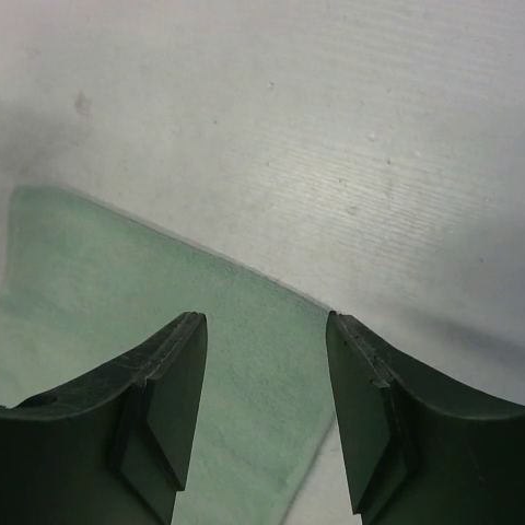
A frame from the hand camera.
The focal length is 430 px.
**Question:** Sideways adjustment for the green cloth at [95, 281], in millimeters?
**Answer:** left: 118

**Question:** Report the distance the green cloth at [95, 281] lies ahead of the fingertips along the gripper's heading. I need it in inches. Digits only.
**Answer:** 4.0

